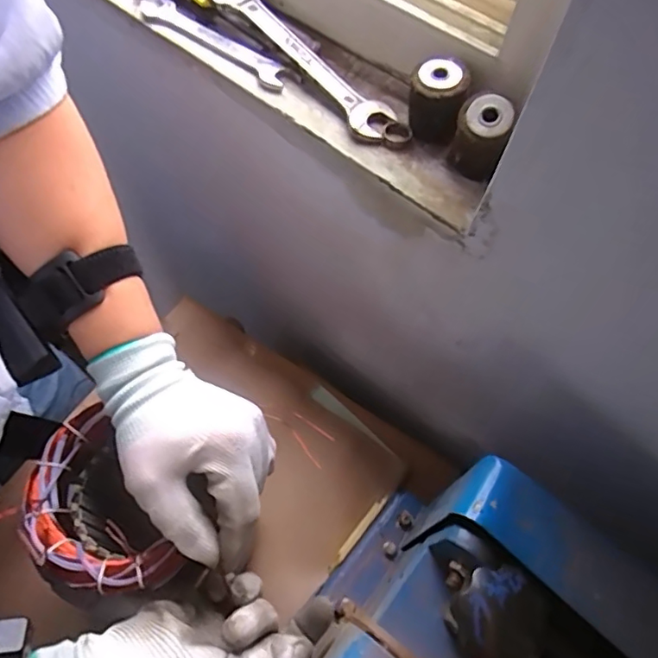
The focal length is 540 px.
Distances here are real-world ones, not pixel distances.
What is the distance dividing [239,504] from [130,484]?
6.6cm

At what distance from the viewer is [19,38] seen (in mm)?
267

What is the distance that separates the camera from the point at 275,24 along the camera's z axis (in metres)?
0.420

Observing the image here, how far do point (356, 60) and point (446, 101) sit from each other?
110 millimetres

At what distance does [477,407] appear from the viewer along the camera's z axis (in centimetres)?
47.8

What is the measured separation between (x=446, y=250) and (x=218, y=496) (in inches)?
8.52

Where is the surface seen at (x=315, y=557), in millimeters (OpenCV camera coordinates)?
(-13, 219, 514)

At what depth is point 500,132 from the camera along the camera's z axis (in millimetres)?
321

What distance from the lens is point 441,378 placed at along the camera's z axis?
490mm

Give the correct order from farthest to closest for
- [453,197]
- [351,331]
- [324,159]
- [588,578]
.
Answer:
1. [351,331]
2. [324,159]
3. [453,197]
4. [588,578]

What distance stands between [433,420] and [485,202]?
0.293 m

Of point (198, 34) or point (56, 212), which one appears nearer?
point (56, 212)

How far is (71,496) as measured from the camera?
1.272 feet

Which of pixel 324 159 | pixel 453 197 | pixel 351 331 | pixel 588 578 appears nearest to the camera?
pixel 588 578

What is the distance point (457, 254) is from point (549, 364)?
0.106 meters

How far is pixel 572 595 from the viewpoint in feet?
0.979

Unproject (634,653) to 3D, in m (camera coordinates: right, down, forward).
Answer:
(0.166, 0.176, 0.290)

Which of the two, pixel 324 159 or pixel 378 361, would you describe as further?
pixel 378 361

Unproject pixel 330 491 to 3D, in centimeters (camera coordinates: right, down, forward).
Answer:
(0.1, 16.5, 54.2)

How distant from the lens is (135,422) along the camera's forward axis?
1.050ft

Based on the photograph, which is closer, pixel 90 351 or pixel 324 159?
pixel 90 351

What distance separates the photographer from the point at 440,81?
352mm

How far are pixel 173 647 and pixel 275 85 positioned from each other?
0.378 meters
